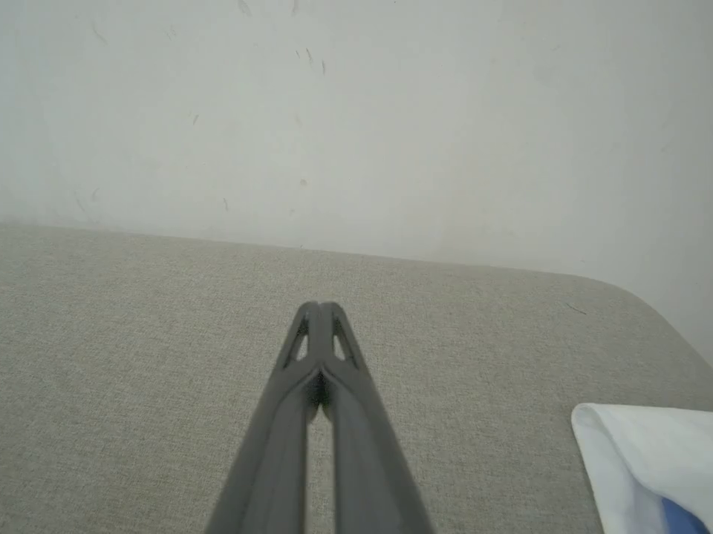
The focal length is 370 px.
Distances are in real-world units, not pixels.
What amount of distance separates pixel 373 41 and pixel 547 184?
0.998 ft

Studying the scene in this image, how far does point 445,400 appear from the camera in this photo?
0.253 metres

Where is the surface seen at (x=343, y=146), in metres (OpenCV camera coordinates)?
(-0.020, -0.173, 0.542)

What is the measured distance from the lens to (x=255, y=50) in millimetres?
503

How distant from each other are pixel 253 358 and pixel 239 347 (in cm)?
1.8

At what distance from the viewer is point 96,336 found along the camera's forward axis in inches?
11.19

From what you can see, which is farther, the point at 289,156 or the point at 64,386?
the point at 289,156

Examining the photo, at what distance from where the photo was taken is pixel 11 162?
58.2 cm

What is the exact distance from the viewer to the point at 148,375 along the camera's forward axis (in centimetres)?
25.1

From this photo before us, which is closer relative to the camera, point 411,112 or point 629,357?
point 629,357

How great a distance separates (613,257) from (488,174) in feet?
0.779

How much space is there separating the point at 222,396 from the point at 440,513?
0.153 meters

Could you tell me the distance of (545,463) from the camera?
22.1 cm

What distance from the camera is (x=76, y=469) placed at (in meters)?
0.186

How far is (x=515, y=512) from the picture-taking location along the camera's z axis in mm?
194

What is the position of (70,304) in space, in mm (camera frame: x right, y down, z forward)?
(-269, 34, 318)

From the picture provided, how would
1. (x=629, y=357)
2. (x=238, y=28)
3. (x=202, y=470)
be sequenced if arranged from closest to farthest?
(x=202, y=470) < (x=629, y=357) < (x=238, y=28)

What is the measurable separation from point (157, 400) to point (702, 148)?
2.294 ft

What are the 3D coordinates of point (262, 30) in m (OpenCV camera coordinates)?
(-0.124, -0.311, 0.493)

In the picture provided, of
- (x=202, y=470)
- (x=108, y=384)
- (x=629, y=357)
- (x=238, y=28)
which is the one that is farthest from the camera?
(x=238, y=28)

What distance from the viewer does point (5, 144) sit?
569mm

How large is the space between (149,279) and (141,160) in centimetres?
30.2

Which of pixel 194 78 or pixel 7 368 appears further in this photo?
pixel 194 78
